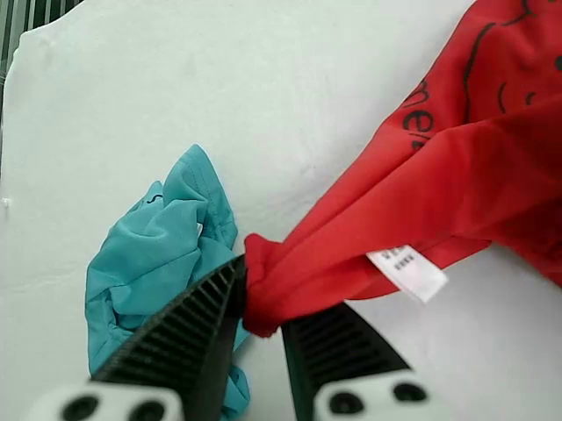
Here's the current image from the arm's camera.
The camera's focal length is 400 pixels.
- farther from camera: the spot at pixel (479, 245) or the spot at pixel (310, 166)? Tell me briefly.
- The spot at pixel (310, 166).
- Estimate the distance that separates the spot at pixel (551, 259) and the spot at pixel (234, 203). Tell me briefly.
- About 7.8 inches.
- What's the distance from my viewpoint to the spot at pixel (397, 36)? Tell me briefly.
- The camera is 10.3 inches from the spot at pixel (397, 36).
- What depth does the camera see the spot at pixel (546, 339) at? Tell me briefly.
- It's roughly 7.5 inches from the lens.
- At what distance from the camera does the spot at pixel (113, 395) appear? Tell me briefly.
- About 2.8 inches.
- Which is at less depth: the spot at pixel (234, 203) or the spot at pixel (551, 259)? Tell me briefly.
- That would be the spot at pixel (551, 259).
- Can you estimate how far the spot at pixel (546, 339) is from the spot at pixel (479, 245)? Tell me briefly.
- It's about 2.1 inches.
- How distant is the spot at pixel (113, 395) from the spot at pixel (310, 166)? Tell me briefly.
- Roughly 8.5 inches in a straight line.
